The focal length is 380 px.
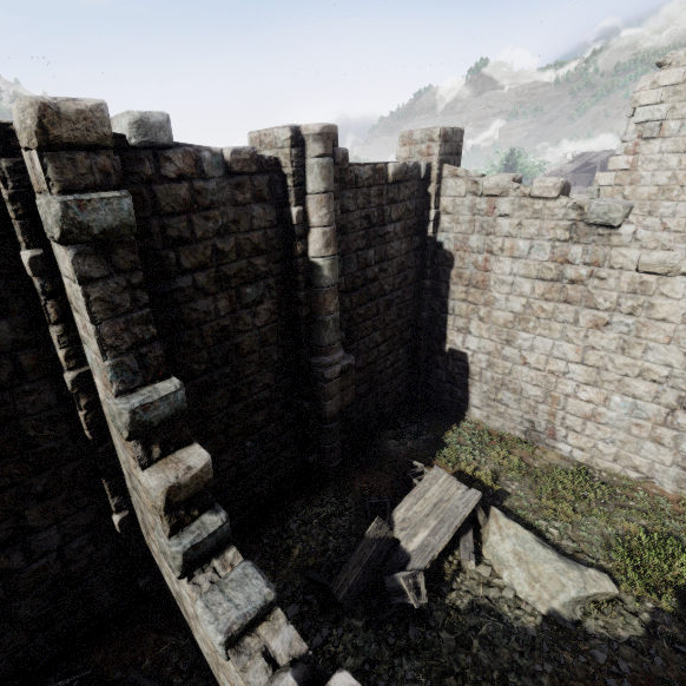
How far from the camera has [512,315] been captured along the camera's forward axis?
1026cm

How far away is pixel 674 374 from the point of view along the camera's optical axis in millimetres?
8306

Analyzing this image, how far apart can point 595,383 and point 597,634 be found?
5.27 meters

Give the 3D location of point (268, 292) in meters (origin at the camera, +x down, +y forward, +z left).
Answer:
(-1.03, 7.63, 1.53)

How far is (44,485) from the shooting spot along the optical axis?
5.49 m

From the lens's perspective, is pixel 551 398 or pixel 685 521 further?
pixel 551 398

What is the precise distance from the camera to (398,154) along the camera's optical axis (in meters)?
10.8

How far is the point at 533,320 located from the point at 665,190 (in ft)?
19.5

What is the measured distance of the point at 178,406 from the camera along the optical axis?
5.04 m

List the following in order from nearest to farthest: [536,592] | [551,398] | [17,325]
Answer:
[17,325]
[536,592]
[551,398]

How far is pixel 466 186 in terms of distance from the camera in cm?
1008

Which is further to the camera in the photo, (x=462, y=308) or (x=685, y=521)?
(x=462, y=308)

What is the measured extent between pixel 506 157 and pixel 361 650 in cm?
7630

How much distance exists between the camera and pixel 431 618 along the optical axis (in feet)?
21.9

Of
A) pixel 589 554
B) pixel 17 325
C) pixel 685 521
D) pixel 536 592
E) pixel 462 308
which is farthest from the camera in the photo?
pixel 462 308

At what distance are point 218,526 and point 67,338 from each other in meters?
3.30

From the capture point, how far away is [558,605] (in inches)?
263

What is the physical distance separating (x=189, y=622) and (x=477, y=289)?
32.4 ft

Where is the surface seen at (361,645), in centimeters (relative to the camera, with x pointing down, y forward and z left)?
(511, 636, -30)

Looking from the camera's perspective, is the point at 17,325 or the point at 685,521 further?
the point at 685,521

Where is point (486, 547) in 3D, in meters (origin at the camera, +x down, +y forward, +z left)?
(4.21, 7.86, -2.95)

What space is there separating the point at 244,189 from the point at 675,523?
11098mm

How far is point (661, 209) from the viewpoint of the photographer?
11397 mm
